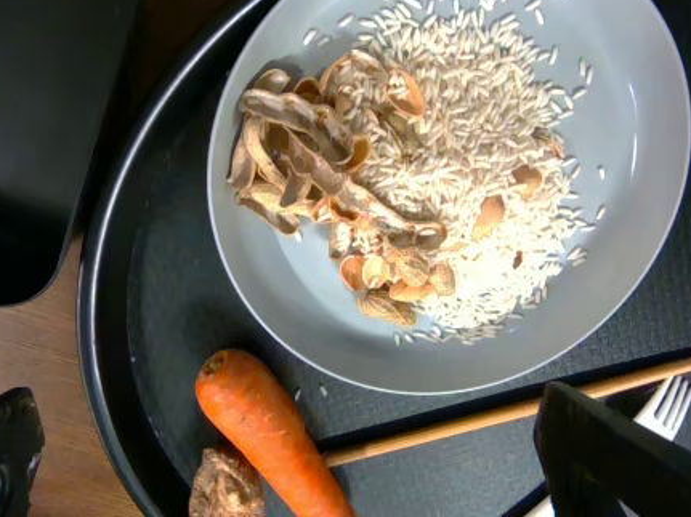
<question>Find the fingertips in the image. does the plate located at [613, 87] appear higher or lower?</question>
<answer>higher</answer>
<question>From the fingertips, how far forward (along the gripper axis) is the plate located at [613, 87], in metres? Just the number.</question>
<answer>0.141</answer>
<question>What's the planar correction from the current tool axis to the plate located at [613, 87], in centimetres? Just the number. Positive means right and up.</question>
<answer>[12.9, 3.3]</answer>
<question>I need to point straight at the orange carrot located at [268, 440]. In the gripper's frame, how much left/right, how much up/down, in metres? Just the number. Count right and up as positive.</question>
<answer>[-0.010, -0.106]</answer>
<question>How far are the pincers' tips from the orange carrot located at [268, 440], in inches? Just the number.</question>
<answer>5.5</answer>
